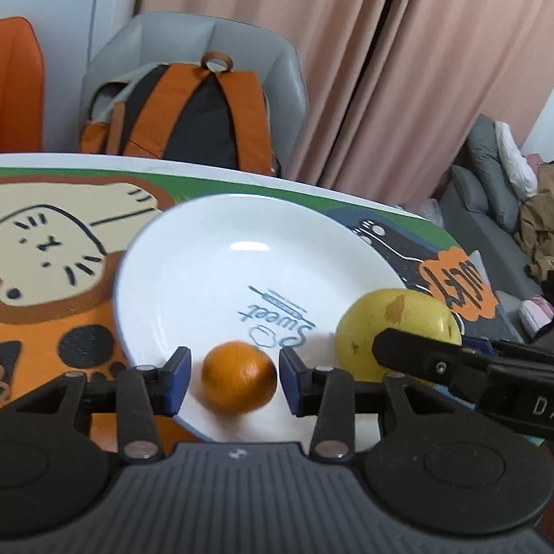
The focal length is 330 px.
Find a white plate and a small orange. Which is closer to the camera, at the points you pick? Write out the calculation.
White plate: pixel (265, 272), depth ~ 25.0 cm
Small orange: pixel (238, 377), depth ~ 13.3 cm
Depths: 13.3 < 25.0
Closer: small orange
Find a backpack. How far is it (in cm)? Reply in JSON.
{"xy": [207, 114], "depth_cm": 53.4}
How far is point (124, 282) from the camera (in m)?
0.174
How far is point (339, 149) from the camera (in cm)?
145.7
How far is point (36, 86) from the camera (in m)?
0.586
